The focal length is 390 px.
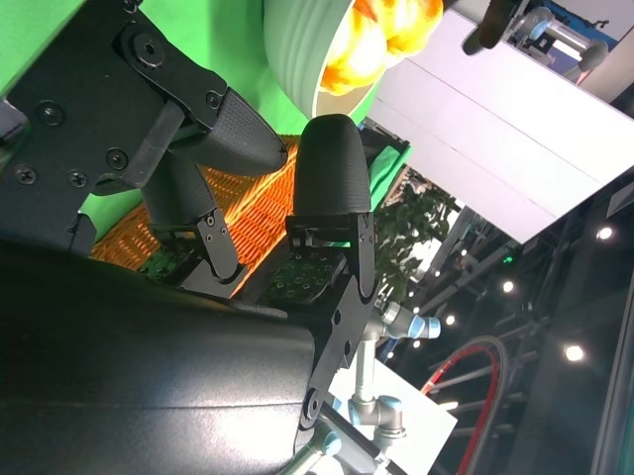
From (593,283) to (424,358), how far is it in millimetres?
2620

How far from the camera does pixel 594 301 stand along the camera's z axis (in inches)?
141.62

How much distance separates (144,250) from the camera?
32.8 centimetres

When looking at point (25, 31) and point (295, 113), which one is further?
point (295, 113)

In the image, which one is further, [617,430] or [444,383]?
[444,383]

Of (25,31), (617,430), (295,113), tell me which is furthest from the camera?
(617,430)

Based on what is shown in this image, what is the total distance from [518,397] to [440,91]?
3.273 m

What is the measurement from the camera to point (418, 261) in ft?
14.706

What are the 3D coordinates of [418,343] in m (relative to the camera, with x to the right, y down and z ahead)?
(1.407, 1.581, 5.649)

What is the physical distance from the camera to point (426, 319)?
128.6cm

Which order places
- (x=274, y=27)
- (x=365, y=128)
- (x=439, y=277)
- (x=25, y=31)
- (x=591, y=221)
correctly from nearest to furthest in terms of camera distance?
1. (x=25, y=31)
2. (x=274, y=27)
3. (x=365, y=128)
4. (x=591, y=221)
5. (x=439, y=277)

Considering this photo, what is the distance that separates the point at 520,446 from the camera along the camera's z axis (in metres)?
3.390

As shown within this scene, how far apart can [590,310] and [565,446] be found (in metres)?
1.296

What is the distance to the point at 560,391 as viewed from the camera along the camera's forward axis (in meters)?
3.370

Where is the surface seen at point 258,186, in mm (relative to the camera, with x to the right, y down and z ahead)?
(-59, -45, 348)

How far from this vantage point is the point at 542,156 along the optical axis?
2.183m

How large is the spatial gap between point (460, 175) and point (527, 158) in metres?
0.420

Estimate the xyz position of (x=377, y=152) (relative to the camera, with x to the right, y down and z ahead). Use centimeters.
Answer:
(17.3, -26.5, 121.4)

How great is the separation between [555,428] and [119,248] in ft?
12.735

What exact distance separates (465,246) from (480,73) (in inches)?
151.81

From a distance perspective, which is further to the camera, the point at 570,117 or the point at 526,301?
the point at 526,301

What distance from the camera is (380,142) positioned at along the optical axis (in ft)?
4.035

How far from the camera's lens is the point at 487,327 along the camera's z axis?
5.007 meters
